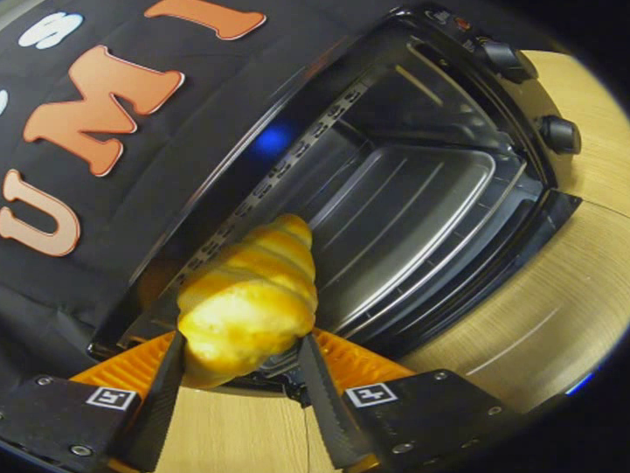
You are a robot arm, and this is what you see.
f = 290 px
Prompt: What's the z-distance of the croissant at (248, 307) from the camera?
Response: 12.1 cm

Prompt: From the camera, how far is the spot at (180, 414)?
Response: 37.9 cm

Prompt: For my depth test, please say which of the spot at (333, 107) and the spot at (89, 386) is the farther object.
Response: The spot at (333, 107)

